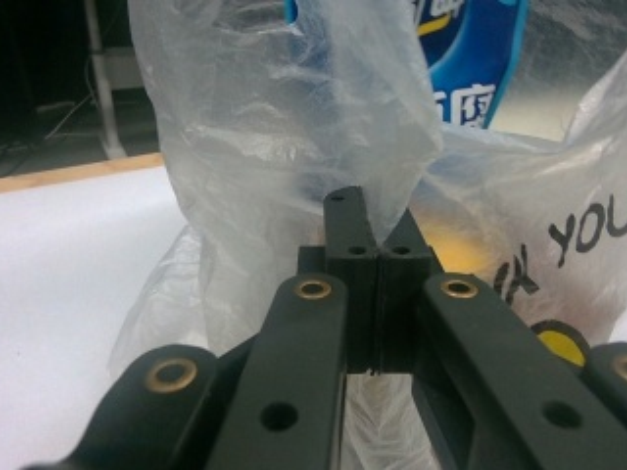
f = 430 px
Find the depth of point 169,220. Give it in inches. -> 14.6 inches
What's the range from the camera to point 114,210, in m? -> 0.369 meters
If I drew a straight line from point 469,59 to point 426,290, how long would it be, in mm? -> 203 millimeters
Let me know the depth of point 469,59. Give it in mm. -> 235 millimeters
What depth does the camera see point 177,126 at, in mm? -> 165 millimeters
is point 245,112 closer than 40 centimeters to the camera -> yep
